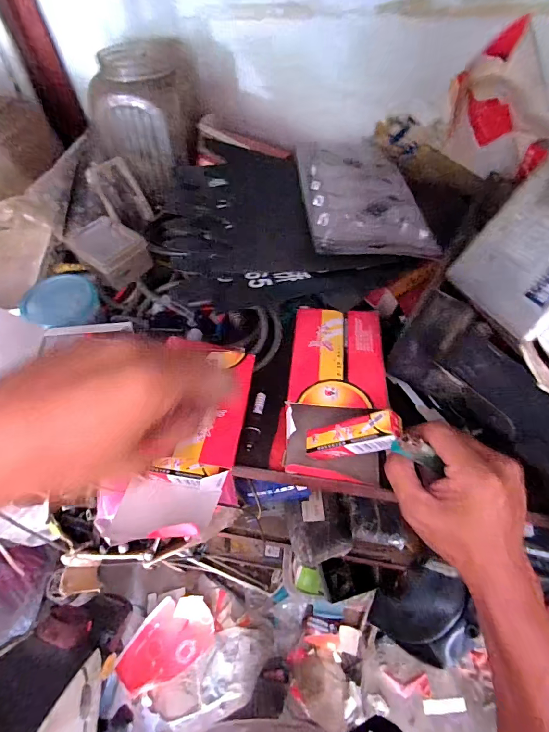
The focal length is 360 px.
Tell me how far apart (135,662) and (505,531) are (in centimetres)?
139.8

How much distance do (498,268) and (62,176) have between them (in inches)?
21.04

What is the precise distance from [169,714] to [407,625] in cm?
102.2

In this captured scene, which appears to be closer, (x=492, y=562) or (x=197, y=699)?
(x=492, y=562)

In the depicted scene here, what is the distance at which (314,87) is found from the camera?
521 millimetres

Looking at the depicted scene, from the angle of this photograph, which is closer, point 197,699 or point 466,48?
point 466,48

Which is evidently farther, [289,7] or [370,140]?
[370,140]

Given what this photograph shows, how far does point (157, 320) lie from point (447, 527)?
353 millimetres

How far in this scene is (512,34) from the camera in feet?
1.425

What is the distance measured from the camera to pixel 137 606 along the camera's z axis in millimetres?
1334

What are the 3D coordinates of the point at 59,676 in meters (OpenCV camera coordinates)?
(-0.492, 0.711, 0.836)

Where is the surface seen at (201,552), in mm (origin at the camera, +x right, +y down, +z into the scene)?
(-185, 474, 928)

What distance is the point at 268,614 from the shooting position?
1250 mm

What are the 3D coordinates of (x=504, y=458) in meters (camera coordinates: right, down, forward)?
(0.174, 0.070, 0.275)

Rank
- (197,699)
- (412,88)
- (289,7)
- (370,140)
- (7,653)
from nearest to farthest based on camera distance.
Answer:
(289,7), (412,88), (370,140), (7,653), (197,699)

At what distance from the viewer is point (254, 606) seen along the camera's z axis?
1.306 metres

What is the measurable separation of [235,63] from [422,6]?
24.4 centimetres

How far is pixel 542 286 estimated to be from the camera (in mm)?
195

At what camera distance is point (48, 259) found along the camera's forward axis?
487 mm

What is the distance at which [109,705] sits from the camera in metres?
1.099

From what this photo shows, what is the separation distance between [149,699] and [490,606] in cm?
137.6

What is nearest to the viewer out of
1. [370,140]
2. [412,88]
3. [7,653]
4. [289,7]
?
[289,7]

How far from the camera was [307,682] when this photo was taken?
46.84 inches
